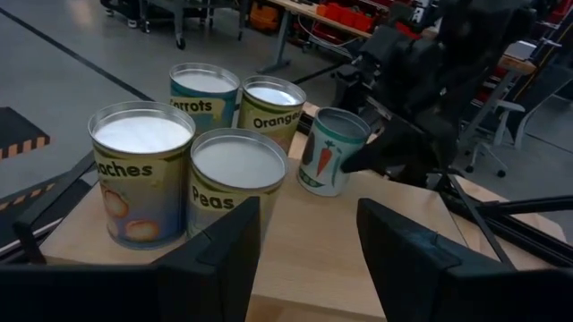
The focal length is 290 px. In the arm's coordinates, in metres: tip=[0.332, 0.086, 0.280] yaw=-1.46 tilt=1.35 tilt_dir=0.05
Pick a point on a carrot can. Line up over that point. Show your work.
Carrot can: pixel (329, 150)
Where the gripper would land: below the picture
Gap right in the picture ≈ 0.051 m
Gap up in the picture ≈ 0.185 m
Picture right, in the arm's axes = (cos(yaw), sin(yaw)) = (cos(-1.46), sin(-1.46)) = (0.111, -0.994)
Picture up, in the arm's axes = (-sin(yaw), cos(yaw)) = (0.994, 0.111)
Move = gap right × picture right + gap up × picture up = 0.051 × (0.111, -0.994) + 0.185 × (0.994, 0.111) = (0.190, -0.030) m
Target = tip + move = (0.332, 0.086) + (0.190, -0.030) = (0.522, 0.056) m
Distance to move = √(0.190² + (-0.030)²) = 0.192 m
Lined up to begin with (within 0.02 m)? 0.192 ≥ 0.02, so no
